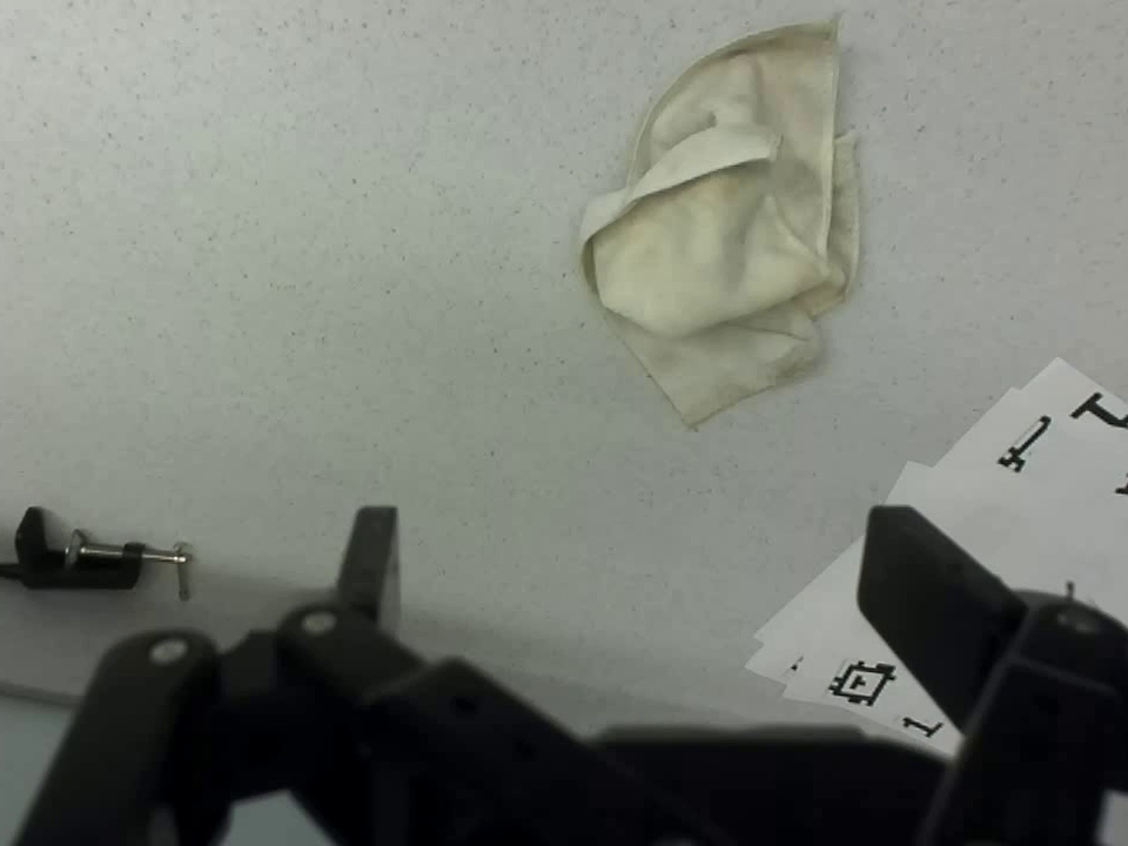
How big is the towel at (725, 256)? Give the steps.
True span ≈ 19.8 cm
Edge pixels: (696, 64), (747, 395)
Span in the image = √((747 − 696)² + (395 − 64)²) = 335 px
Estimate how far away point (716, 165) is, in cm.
39.9
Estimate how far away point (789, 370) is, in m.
0.524
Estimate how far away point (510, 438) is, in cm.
57.4
